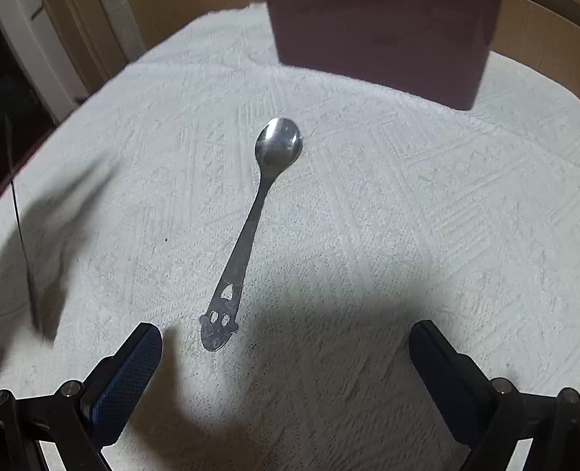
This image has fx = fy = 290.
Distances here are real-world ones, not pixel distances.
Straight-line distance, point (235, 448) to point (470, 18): 259 millimeters.
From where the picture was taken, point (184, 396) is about 106 millimeters away.
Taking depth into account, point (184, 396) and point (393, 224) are 125 millimeters apart.
